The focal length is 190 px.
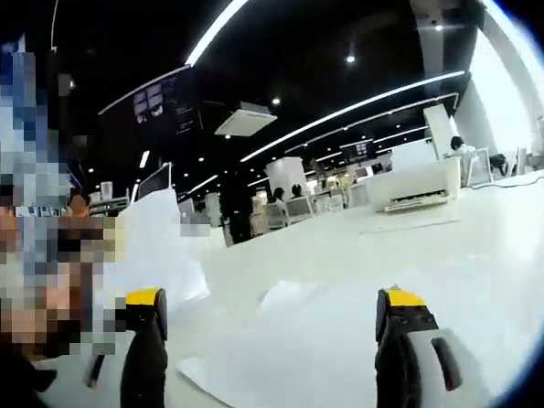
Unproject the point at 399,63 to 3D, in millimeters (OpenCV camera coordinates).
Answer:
(2266, -2504, 2152)

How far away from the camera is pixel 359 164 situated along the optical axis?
3074mm

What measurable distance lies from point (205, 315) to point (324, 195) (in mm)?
3670

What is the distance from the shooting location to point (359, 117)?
4.462 meters

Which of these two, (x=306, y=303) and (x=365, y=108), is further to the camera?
(x=365, y=108)

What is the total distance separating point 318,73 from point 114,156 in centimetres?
315.7

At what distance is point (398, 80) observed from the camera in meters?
2.687

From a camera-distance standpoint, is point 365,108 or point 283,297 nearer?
point 283,297

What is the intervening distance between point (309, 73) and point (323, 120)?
5.225 feet

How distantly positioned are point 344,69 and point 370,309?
3.535 m

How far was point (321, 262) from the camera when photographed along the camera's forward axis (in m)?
0.343

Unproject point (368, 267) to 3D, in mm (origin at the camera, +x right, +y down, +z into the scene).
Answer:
(146, 97, 256)

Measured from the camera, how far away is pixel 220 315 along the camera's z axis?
0.682 feet

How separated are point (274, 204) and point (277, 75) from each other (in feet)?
7.770

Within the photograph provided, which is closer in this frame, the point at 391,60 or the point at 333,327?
the point at 333,327

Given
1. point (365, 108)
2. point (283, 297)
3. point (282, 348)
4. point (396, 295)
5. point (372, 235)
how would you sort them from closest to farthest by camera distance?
point (396, 295), point (282, 348), point (283, 297), point (372, 235), point (365, 108)

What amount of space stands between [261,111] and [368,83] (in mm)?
2201

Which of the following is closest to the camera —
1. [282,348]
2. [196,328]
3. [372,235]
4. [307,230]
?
[282,348]

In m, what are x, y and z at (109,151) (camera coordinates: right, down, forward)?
(-0.841, -0.274, 0.701)

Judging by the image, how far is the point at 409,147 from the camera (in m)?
0.774

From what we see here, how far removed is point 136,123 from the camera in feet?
2.272

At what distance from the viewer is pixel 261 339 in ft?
0.484

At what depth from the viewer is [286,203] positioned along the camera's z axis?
3.241 meters
